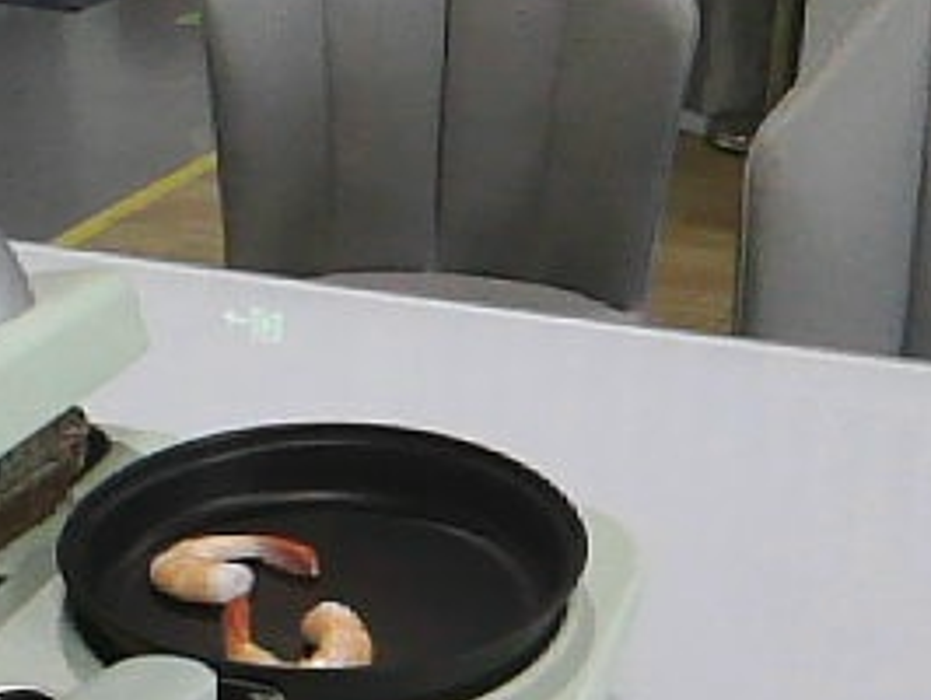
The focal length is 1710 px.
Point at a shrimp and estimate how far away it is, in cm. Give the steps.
Pixel: (204, 572)
Opposite edges: (152, 570), (316, 570)
Size in pixels = 316 - 152 = 164 px
Real size ≈ 5.3 cm
Depth = focal length · real size / size in pixels = 1710 · 5.3 / 164 = 55.3 cm
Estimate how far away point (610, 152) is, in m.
1.677
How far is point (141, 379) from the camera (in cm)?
83.0
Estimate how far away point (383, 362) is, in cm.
85.2
